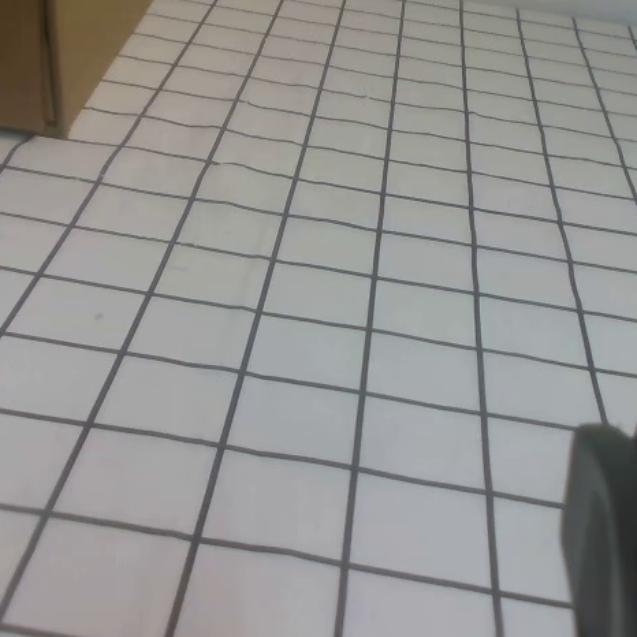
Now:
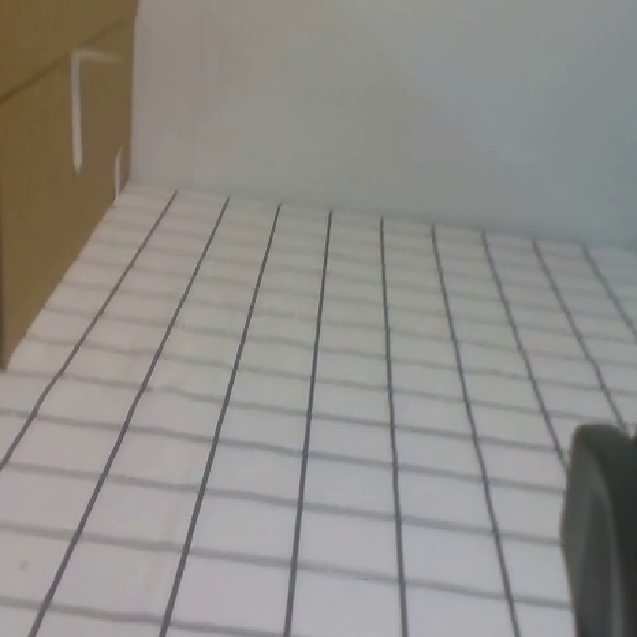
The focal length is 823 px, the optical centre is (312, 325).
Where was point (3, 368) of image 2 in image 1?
[65, 135]
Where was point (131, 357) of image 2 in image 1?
[196, 131]
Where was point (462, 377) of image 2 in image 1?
[548, 162]
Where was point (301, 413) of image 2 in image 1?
[374, 191]
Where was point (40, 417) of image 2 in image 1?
[105, 184]
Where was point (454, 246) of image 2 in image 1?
[541, 29]
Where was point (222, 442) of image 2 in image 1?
[292, 216]
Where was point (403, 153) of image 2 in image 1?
out of view
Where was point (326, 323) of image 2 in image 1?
[400, 104]
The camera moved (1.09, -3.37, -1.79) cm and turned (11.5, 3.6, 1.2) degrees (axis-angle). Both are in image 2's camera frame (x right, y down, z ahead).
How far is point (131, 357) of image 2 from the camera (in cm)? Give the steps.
Same point in image 1: (196, 131)
Lens distortion: small
Without the rotation = (196, 131) rotated by (-11.5, -3.6, -1.2) degrees = (144, 301)
Disparity in y = 301 − 357 = -56 px
Pixels from centre = 301 − 325 = -24 px
Depth = (focal length × move down − pixels from centre × move ahead) / disparity = (823 × (-3.37) − (-24) × (-1.79)) / (-56) = (-2773.51 − 42.96) / (-56) = -2816.47 / (-56) = 50.3 cm
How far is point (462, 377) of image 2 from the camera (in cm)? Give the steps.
Same point in image 1: (548, 162)
Lens distortion: small
Without the rotation = (548, 162) rotated by (-11.5, -3.6, -1.2) degrees = (487, 326)
Disparity in y = 326 − 377 = -51 px
Pixels from centre = 326 − 325 = 1 px
Depth = (focal length × move down − pixels from centre × move ahead) / disparity = (823 × (-3.37) − 1 × (-1.79)) / (-51) = (-2773.51 − (-1.79)) / (-51) = -2771.72 / (-51) = 54.3 cm
